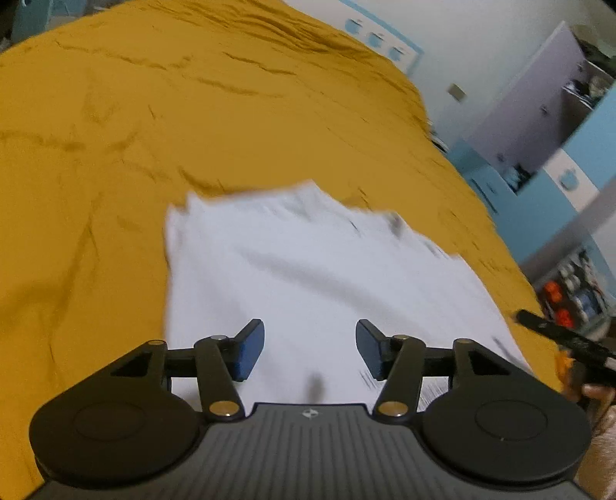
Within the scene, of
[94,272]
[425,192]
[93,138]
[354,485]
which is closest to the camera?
[354,485]

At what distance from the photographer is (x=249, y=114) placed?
1.537ft

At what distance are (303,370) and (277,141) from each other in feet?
1.22

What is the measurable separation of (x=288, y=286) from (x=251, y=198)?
0.397 ft

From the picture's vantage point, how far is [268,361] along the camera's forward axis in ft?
0.68

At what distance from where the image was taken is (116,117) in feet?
0.93

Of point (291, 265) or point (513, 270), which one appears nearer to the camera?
point (291, 265)

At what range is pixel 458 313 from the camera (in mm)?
372

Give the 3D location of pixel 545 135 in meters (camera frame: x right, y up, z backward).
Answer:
(1.775, 0.956, -1.512)

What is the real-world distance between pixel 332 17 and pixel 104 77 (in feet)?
5.46

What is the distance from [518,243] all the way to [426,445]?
6.229ft

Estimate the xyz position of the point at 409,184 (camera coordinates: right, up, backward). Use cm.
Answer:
(22.6, 18.1, -63.6)

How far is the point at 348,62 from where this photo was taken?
50.81 inches

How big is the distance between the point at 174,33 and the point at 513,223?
197.3cm

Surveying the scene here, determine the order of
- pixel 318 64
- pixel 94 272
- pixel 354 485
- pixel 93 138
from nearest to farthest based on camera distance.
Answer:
1. pixel 354 485
2. pixel 94 272
3. pixel 93 138
4. pixel 318 64

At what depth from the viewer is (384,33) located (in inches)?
55.79

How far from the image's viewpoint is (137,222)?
225mm

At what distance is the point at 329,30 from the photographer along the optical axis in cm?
121.5

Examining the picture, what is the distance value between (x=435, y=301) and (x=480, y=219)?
2.005ft

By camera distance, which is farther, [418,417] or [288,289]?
[288,289]

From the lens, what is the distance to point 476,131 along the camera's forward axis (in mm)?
1548

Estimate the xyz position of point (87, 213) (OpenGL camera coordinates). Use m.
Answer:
(-0.197, 0.042, -0.196)

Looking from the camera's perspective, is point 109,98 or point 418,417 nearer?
point 418,417
